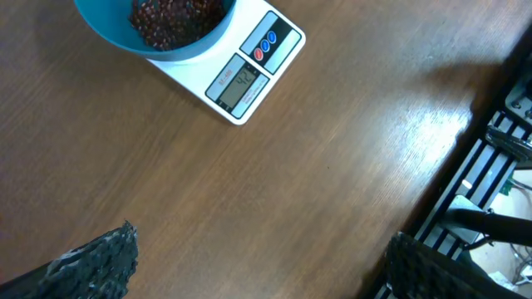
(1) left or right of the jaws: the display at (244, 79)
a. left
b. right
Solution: a. left
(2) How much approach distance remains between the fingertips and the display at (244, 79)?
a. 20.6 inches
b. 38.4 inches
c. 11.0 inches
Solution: c. 11.0 inches
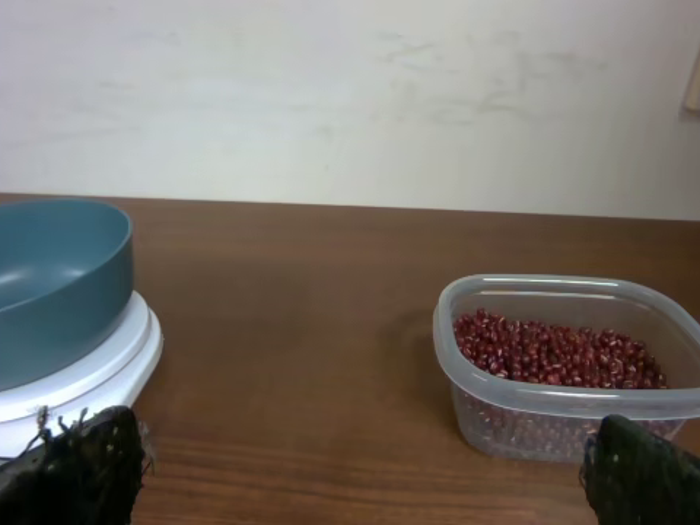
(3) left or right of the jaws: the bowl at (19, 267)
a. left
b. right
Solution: a. left
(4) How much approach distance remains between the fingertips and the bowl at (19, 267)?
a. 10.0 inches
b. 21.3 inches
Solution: a. 10.0 inches
